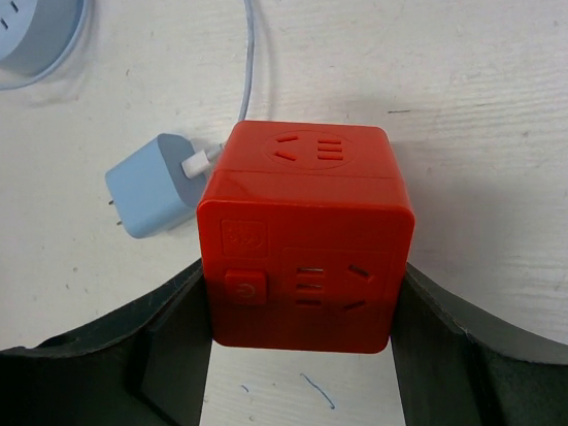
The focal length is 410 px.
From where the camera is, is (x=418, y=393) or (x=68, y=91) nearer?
(x=418, y=393)

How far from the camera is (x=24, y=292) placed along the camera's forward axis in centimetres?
30.2

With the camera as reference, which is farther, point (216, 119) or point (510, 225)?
point (216, 119)

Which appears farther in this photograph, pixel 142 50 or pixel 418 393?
pixel 142 50

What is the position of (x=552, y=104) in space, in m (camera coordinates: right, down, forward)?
(0.104, -0.042, 0.151)

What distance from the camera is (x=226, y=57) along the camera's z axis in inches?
8.30

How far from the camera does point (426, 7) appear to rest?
16.7cm

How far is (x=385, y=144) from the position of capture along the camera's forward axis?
0.450ft

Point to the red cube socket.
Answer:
(303, 201)

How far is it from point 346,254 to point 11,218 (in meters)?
0.28

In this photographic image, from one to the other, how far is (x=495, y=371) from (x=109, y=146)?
0.24 m

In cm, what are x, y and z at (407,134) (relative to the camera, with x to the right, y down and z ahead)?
(5.4, -3.4, 17.6)

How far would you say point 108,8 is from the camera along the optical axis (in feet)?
0.79

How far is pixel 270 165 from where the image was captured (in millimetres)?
122

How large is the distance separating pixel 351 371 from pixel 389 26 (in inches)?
6.40

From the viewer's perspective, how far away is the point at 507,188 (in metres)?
0.16

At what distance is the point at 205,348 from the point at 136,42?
0.19 metres

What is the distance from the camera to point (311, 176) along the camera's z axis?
0.12m
